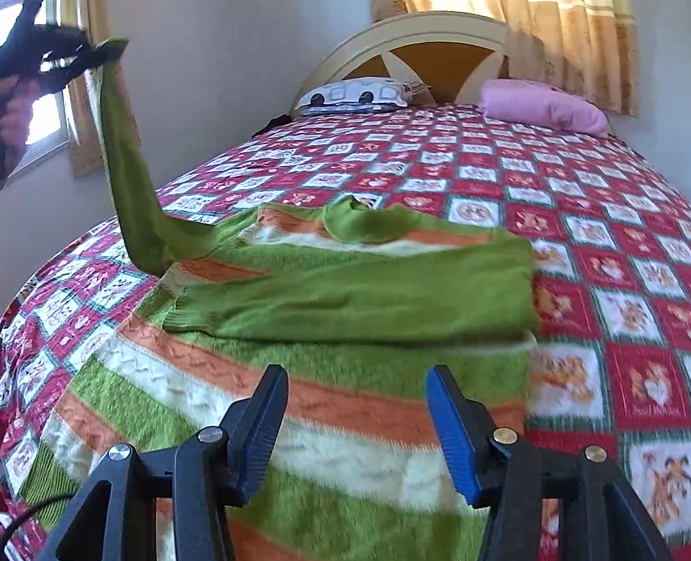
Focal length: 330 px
[request] In the actual world, the bed at pixel column 616, row 220 is how far from the striped sweater at pixel column 331, row 400? A rough figure will do.
[reply] 53 centimeters.
[request] Which has more distance from the camera: the bed at pixel column 616, row 220 or the spot at column 559, row 137?
[reply] The spot at column 559, row 137.
[request] Quick one: depth of the striped sweater at pixel column 331, row 400? A rough figure will do.
[reply] 22 centimeters.
[request] Can you tell if the spot at column 302, row 390 is closer to the camera than the bedspread at pixel column 616, row 294?
[reply] Yes.
[request] In this image, is the spot at column 270, row 475 over 35 centimeters away from the camera?
[reply] No.
[request] Kindly provide the distance between the spot at column 333, row 351 and the bedspread at pixel column 616, row 294. A rough figure will do.
[reply] 31 centimeters.
